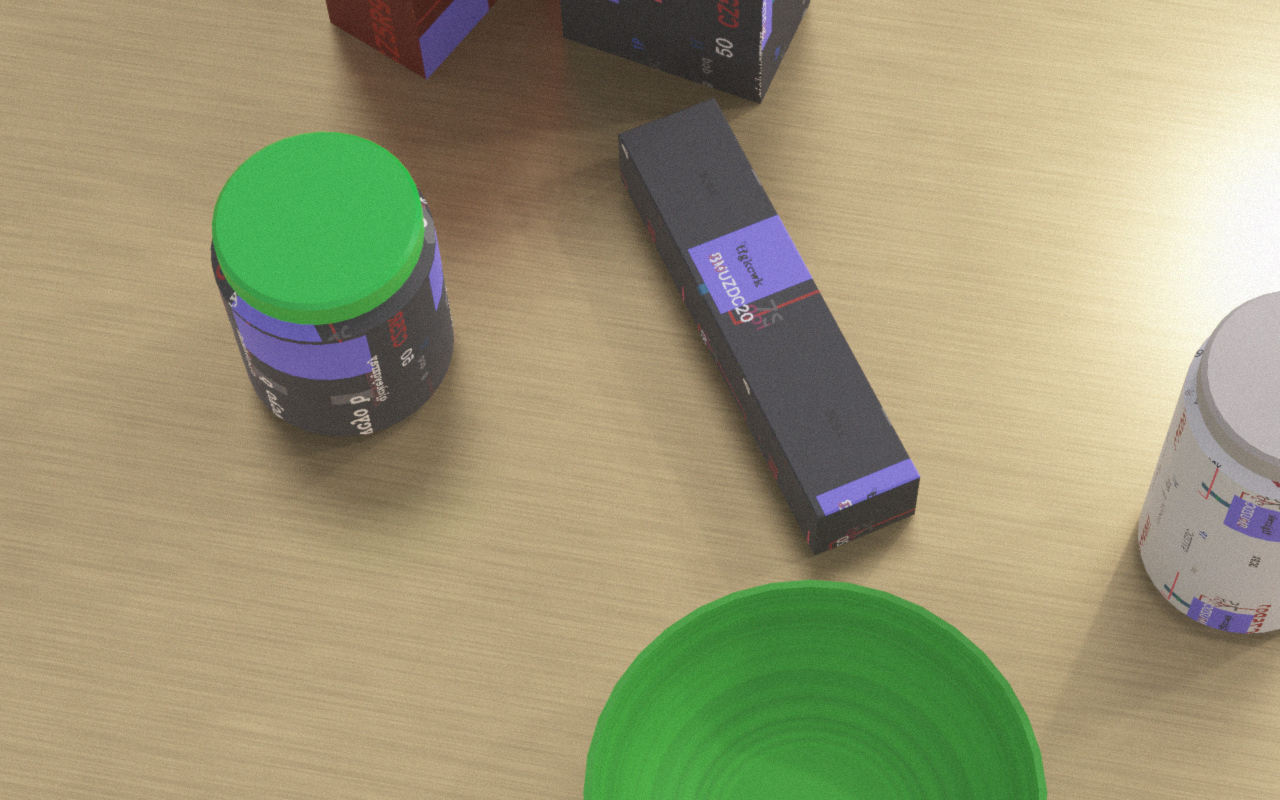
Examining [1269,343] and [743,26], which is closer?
[1269,343]

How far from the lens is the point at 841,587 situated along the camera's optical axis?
39.07 inches

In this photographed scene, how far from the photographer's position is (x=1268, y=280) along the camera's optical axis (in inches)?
43.65

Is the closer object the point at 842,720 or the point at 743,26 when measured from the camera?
the point at 842,720

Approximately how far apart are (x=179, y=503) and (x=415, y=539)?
100mm

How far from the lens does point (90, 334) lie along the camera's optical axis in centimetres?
111.3

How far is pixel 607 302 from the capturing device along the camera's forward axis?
111.3cm

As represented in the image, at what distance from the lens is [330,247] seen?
1.005 metres

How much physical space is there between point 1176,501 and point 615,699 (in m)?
0.224

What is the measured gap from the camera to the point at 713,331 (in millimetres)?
1076

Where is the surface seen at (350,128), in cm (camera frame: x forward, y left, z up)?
(115.9, 12.9, 12.1)

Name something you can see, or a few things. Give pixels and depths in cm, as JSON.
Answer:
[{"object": "box", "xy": [767, 327], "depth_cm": 106.3}]

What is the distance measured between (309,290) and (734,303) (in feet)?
0.594

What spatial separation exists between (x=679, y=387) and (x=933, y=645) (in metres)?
0.170

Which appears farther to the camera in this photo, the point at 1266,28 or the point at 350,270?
the point at 1266,28

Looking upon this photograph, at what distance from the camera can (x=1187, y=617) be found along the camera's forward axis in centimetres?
103.8

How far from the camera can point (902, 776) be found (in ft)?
3.296

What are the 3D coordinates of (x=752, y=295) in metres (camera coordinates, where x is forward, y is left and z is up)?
(1.071, -0.046, 0.043)
